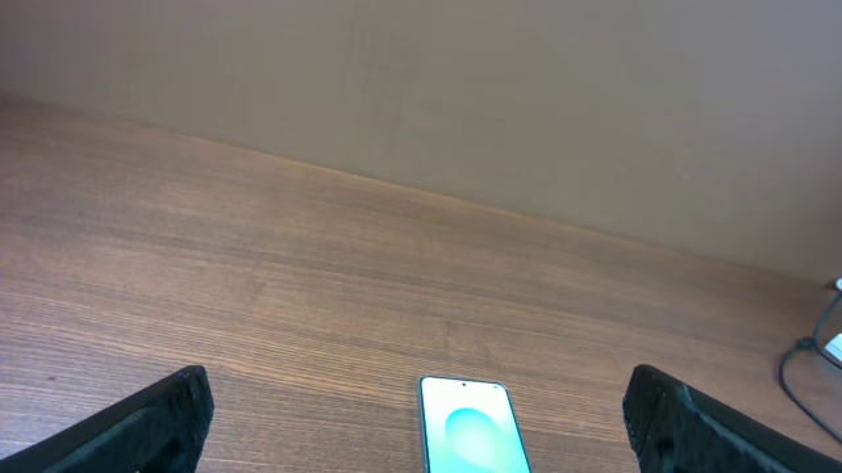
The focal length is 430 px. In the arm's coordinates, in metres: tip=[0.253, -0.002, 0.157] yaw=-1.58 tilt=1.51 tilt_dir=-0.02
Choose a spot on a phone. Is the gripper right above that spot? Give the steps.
Phone: at (469, 422)
Where the gripper would land: below the picture
Gap right in the picture: about 0.078 m
Gap up in the picture: about 0.126 m
Picture right, in the arm's axes = (cos(yaw), sin(yaw)) = (cos(-1.58), sin(-1.58)) = (-0.009, -1.000)
Picture up, in the arm's axes = (-sin(yaw), cos(yaw)) = (1.000, -0.009)
Move = gap right * picture right + gap up * picture up = 0.078 * (-0.009, -1.000) + 0.126 * (1.000, -0.009) = (0.125, -0.079) m
Goal = tip + move = (0.253, -0.002) + (0.125, -0.079) = (0.378, -0.081) m
Distance to move = sqrt(0.125^2 + (-0.079)^2) = 0.148 m
Lined up (within 0.02 m)? 0.148 >= 0.02, so no
